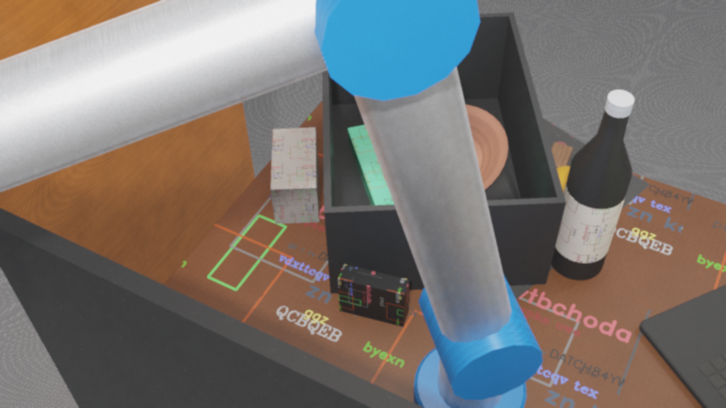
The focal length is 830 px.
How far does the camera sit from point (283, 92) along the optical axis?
289.3 cm

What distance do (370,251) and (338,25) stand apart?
1.994 ft

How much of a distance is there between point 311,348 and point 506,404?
0.264m

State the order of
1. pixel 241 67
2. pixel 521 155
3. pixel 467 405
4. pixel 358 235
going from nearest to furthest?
1. pixel 241 67
2. pixel 467 405
3. pixel 358 235
4. pixel 521 155

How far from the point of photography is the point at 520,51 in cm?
123.3

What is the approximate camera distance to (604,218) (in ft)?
3.490

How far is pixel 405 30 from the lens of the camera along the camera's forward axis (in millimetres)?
521

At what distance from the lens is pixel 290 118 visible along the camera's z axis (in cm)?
280.3

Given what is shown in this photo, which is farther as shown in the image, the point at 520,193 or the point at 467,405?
the point at 520,193

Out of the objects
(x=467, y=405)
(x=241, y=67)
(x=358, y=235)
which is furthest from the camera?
(x=358, y=235)

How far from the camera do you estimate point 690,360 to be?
105.9 cm

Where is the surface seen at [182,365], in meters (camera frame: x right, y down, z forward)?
(-0.176, 0.158, 0.813)

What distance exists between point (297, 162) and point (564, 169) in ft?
1.284

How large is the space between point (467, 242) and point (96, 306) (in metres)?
0.371

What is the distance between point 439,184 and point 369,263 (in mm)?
455

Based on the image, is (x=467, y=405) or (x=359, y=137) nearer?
(x=467, y=405)

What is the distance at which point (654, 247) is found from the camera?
1.198 meters

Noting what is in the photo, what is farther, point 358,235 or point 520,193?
point 520,193

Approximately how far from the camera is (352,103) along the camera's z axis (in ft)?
4.631

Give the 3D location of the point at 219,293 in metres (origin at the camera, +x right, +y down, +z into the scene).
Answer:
(-0.200, 0.124, 1.157)

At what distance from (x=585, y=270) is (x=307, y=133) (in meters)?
0.453

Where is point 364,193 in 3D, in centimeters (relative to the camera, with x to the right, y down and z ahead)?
(0.2, -1.7, 127.5)

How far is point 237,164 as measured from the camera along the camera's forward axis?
175.7cm
